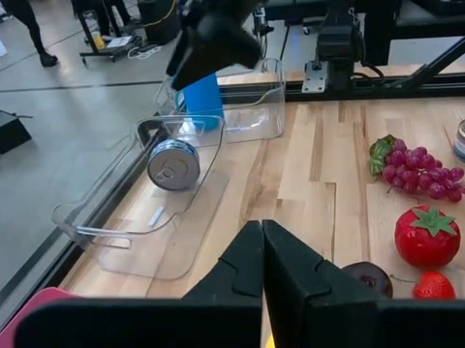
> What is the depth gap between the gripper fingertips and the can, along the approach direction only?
~392 millimeters.
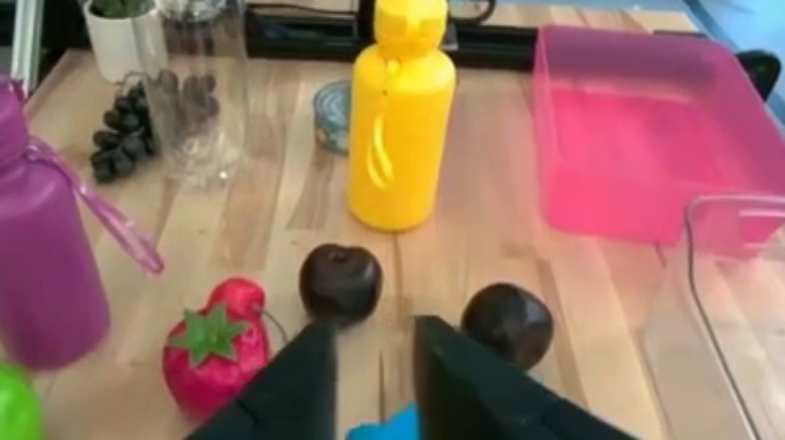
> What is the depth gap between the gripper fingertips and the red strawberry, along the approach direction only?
~215 millimeters.
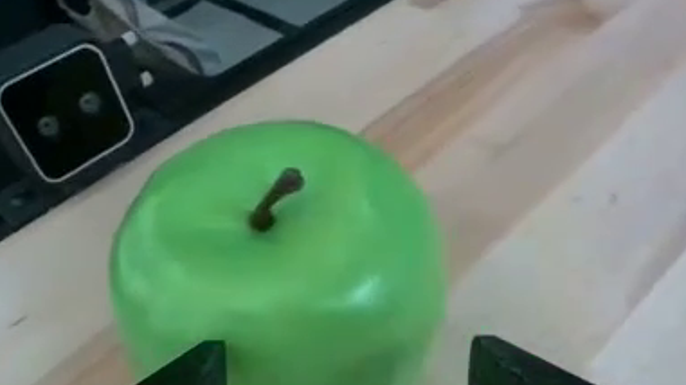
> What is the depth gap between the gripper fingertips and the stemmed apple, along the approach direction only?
~10 millimeters.
